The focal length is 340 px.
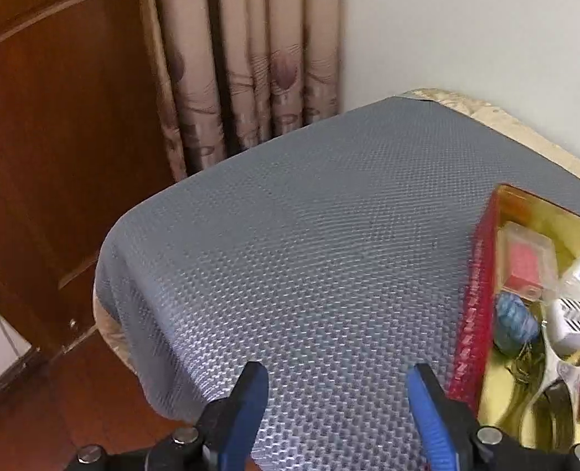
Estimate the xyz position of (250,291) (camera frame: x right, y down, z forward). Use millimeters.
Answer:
(-29, 40, 241)

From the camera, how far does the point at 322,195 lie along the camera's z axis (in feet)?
1.045

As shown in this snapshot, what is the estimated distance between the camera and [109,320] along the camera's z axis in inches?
16.00

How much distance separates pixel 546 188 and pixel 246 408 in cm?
42.8

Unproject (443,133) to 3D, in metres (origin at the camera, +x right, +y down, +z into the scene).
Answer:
(0.207, -0.147, 0.424)

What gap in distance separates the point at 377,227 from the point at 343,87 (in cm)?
61.5

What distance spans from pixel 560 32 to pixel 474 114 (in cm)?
22.7

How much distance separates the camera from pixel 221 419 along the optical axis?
0.079 m

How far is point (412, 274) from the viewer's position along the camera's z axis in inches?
9.65

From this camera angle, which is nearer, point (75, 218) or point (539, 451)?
point (539, 451)

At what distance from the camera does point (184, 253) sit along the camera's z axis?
0.272 metres

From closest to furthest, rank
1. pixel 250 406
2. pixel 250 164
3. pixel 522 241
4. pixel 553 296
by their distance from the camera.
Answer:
pixel 250 406
pixel 553 296
pixel 522 241
pixel 250 164

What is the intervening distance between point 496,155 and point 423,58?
312 millimetres

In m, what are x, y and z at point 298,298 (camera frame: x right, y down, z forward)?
(0.006, 0.044, 0.235)

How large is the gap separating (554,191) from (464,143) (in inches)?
5.45

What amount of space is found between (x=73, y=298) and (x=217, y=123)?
549 mm

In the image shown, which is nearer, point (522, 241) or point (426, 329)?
point (426, 329)

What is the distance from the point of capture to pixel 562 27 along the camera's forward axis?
0.332 m

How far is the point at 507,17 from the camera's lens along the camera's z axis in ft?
1.314

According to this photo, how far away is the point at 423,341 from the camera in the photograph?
204 millimetres

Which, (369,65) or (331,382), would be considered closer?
(331,382)

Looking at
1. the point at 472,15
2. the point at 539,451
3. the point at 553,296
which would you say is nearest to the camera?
the point at 539,451

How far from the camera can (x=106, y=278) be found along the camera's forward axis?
351mm
